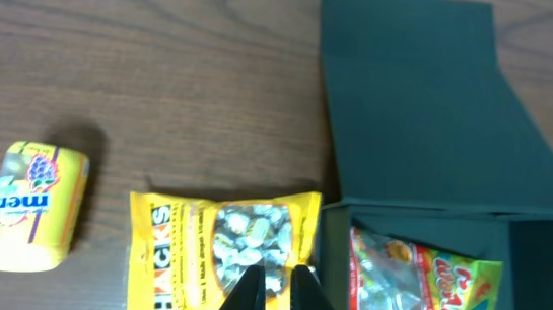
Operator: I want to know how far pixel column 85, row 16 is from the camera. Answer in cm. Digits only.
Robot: 32.2
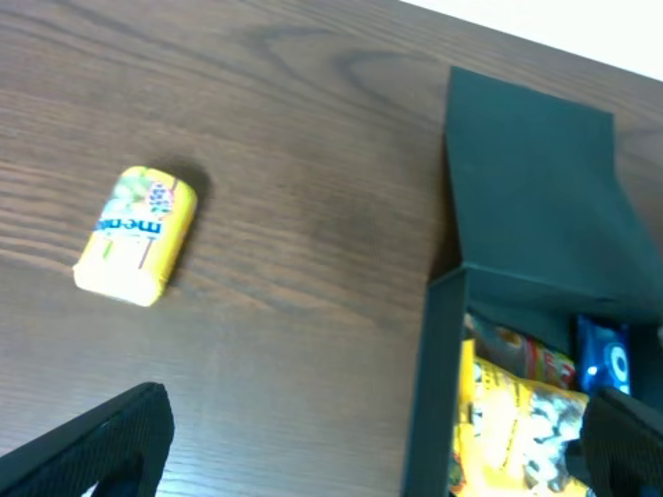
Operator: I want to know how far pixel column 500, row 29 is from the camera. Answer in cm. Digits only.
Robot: 48.7
